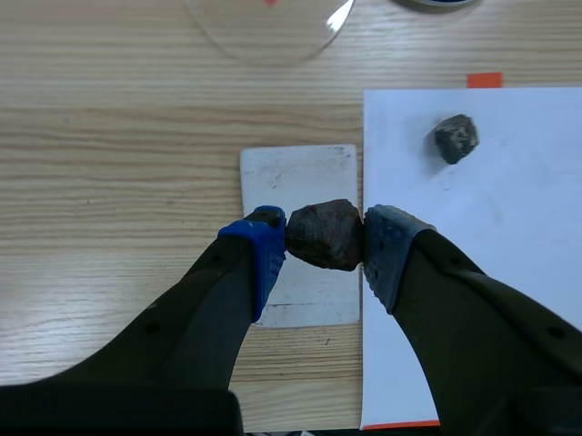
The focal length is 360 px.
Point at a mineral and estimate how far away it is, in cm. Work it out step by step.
Location: (326, 232)
Edges: (285, 235), (363, 235)
Size in pixels = 363 - 285 = 78 px
Actual size ≈ 3.0 cm
Distance = focal length · actual size / size in pixels = 360 · 3.0 / 78 = 13.8 cm
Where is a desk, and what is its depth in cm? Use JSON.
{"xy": [110, 183], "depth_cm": 20.3}
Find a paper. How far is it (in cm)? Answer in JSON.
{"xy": [509, 183], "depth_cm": 20.7}
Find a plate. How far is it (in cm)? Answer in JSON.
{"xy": [297, 177], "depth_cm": 19.2}
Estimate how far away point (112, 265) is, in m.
0.210
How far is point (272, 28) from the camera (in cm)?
19.2
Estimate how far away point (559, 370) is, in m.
0.063
